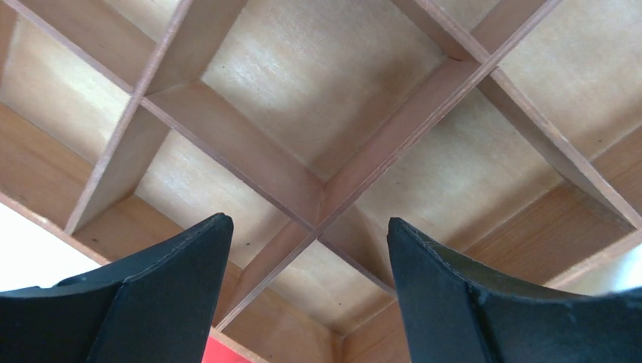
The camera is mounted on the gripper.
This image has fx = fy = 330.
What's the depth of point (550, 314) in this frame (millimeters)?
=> 44 millimeters.
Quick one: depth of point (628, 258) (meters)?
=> Point (628, 258) sits about 0.171 meters away.
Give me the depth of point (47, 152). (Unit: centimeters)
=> 17.2 centimeters.
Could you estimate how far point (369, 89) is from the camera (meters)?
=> Point (369, 89) sits about 0.147 meters away.
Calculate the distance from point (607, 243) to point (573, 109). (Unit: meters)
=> About 0.060 meters, straight-line.
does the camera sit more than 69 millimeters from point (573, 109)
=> yes
